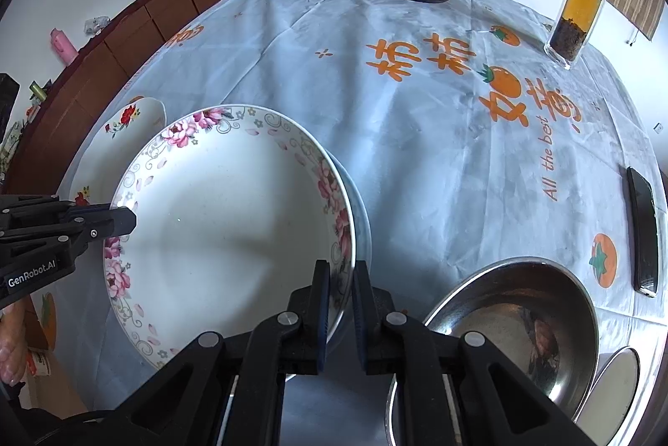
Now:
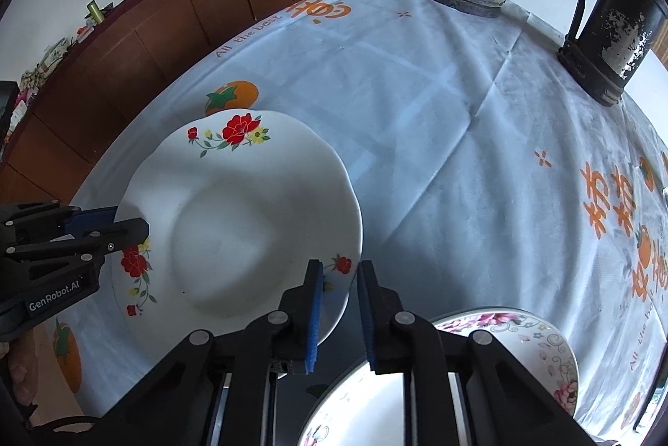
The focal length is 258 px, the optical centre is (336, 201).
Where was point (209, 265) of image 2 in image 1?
[115, 189]
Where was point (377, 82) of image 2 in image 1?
[204, 64]
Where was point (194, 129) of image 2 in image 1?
[108, 125]
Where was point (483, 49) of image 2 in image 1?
[292, 10]
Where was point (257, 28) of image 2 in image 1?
[146, 64]
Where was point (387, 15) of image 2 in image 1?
[226, 21]
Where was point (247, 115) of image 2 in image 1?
[130, 106]
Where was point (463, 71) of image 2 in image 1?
[266, 32]
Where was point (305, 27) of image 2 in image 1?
[173, 51]
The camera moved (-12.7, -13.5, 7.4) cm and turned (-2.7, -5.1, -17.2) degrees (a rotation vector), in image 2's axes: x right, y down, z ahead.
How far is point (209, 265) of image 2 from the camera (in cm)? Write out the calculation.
Same point in image 1: (115, 189)
Lens distortion: too large to triangulate
Depth by eye ≈ 15.1 cm
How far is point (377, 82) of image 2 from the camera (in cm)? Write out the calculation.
Same point in image 1: (204, 64)
Lens distortion: too large to triangulate
Depth by eye ≈ 21.0 cm
